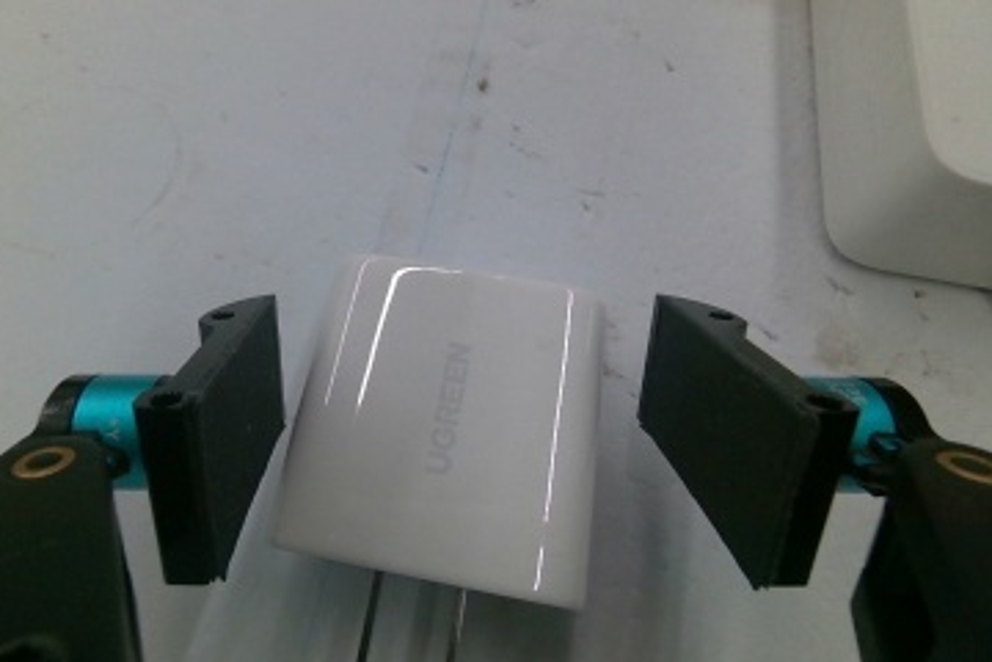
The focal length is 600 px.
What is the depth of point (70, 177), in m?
0.142
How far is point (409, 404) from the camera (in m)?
0.091
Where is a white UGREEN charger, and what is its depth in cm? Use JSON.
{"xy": [436, 484], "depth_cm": 8.6}
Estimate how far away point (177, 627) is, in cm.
10.4
